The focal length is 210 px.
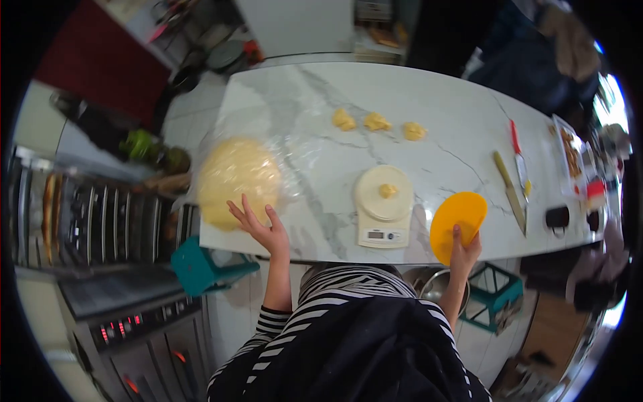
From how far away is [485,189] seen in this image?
45.3 cm

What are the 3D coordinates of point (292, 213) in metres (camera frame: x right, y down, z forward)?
(-0.070, 0.021, 0.505)

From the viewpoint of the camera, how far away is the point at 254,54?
1393mm

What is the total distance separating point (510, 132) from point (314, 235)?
73.4cm

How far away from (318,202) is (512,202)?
0.591 metres

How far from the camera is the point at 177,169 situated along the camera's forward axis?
1.284 meters

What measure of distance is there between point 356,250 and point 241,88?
600 millimetres

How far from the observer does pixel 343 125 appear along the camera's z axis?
50.2cm

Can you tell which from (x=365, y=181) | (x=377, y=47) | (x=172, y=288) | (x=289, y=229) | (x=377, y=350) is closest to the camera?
(x=377, y=350)

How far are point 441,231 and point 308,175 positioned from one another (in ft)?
1.104

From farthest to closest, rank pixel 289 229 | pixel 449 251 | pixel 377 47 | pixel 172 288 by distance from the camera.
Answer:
pixel 377 47
pixel 172 288
pixel 289 229
pixel 449 251

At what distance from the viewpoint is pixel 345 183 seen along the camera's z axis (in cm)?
50.0

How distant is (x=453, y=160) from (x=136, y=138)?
192.7cm

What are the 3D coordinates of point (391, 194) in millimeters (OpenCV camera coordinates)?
(152, -22, 431)

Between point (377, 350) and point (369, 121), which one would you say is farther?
point (369, 121)

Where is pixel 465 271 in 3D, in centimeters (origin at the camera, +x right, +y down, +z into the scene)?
(26.7, 12.3, 30.0)

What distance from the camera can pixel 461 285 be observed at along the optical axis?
0.990 feet

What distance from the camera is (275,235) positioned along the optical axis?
0.387 m

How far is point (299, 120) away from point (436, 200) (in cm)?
42.3

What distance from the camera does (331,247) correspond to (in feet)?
1.595

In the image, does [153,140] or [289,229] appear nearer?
[289,229]

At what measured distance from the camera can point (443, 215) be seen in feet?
1.218

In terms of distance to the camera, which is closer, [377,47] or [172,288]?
[172,288]
